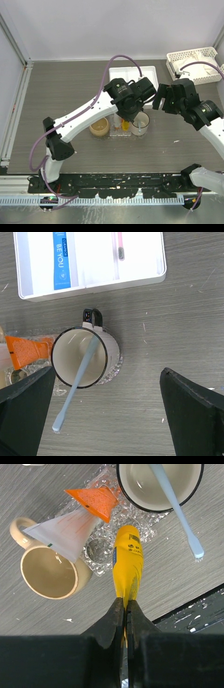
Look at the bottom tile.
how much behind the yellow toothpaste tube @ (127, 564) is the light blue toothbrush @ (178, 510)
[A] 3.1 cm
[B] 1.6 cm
A
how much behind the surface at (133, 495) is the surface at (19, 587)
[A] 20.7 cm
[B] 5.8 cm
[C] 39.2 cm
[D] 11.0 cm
A
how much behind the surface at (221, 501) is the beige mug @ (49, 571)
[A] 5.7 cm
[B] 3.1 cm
A
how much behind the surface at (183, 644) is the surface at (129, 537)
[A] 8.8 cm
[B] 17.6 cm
B
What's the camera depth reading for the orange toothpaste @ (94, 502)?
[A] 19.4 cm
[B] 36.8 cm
A
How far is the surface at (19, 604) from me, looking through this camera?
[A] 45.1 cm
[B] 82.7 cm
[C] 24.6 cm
A
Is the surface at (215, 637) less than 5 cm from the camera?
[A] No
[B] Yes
B
